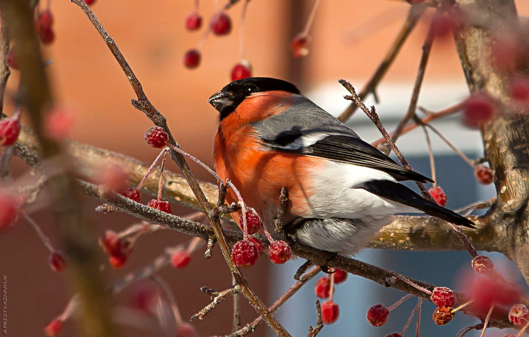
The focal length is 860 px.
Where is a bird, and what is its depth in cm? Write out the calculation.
Position in the image: (309, 168)
Edge pixels: (208, 100), (470, 227)
Apparent size = sqrt((470 - 208)**2 + (227 - 100)**2) = 291 px
Physical size ~ 14.0 cm
Depth = focal length * physical size / apparent size = 860 * 14.0 / 291 = 41.4 cm
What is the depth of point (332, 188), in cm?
40.7
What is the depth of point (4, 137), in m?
0.309
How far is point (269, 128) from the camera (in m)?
0.440
